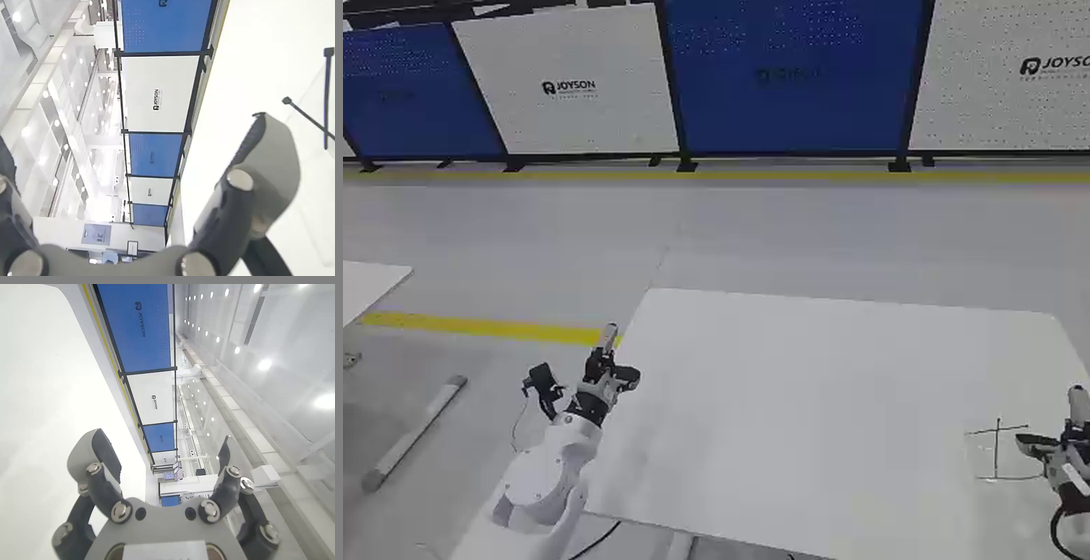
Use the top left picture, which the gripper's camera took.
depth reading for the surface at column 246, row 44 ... 36cm.
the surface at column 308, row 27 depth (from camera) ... 24cm.
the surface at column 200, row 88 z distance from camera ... 278cm.
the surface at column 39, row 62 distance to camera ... 630cm.
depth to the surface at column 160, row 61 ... 251cm.
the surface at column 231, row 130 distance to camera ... 43cm.
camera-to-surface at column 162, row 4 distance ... 206cm.
